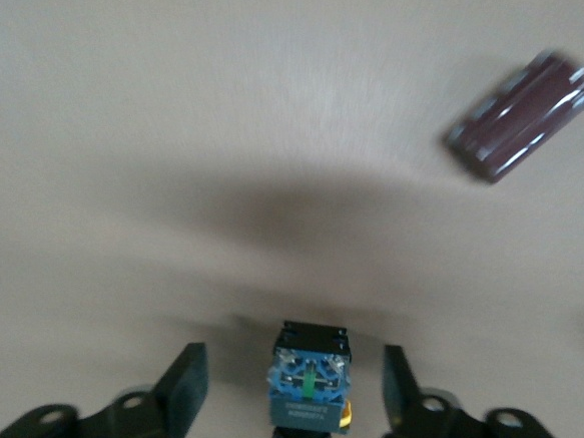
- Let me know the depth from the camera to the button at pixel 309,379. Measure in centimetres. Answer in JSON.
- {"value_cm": 16.8}
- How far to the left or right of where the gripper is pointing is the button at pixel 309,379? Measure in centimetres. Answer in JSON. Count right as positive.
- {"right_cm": 0.5}
